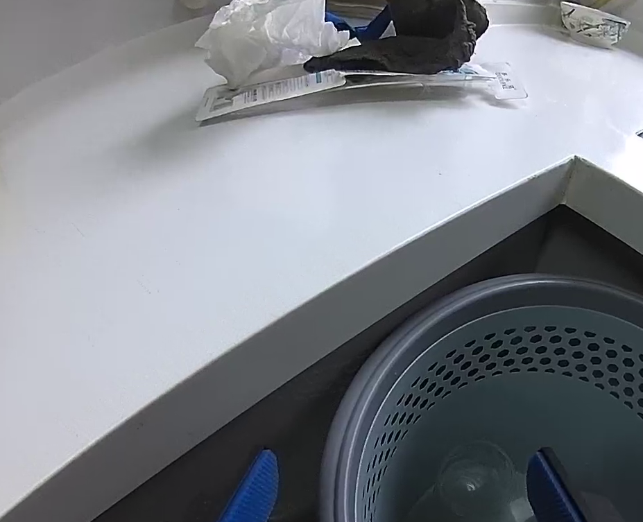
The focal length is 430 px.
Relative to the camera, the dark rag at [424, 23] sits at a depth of 0.27 meters.
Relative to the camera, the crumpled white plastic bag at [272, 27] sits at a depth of 0.24 meters.
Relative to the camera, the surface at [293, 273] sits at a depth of 0.16 meters.
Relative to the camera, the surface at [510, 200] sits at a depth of 0.20 meters.
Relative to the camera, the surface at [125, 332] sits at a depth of 0.15 meters.
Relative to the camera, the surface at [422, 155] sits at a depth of 0.22 meters.
